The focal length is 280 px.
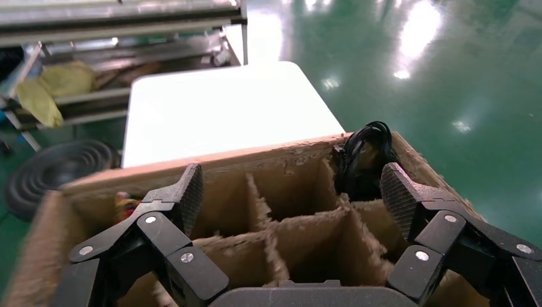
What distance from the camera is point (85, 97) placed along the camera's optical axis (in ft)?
4.055

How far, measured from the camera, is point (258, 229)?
0.288 meters

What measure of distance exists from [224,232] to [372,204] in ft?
0.636

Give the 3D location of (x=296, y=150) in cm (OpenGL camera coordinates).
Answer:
(2.9, 0.7, -33.9)

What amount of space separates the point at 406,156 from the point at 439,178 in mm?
44

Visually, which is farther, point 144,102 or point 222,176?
point 144,102

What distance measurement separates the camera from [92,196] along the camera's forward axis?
293mm

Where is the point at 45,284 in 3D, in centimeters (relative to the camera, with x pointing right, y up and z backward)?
(-18.8, -10.6, -22.7)

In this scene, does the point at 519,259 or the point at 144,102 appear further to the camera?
the point at 144,102

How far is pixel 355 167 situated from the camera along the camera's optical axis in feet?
1.103

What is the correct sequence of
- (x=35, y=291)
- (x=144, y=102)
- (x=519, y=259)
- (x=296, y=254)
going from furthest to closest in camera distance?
(x=144, y=102) → (x=296, y=254) → (x=35, y=291) → (x=519, y=259)

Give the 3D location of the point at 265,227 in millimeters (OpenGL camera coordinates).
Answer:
(-8, -71, -279)

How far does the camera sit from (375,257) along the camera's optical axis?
0.260 metres

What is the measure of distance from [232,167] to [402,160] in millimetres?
207

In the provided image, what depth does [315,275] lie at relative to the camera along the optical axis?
34.5 centimetres

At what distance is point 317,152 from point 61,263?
0.282m

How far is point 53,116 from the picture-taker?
1151 millimetres

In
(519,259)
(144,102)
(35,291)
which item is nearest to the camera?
(519,259)

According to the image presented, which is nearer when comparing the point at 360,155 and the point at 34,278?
the point at 34,278

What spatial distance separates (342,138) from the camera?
1.161ft

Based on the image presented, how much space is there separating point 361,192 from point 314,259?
97 mm

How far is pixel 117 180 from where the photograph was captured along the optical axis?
29.3cm

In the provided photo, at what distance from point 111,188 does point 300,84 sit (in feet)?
2.502
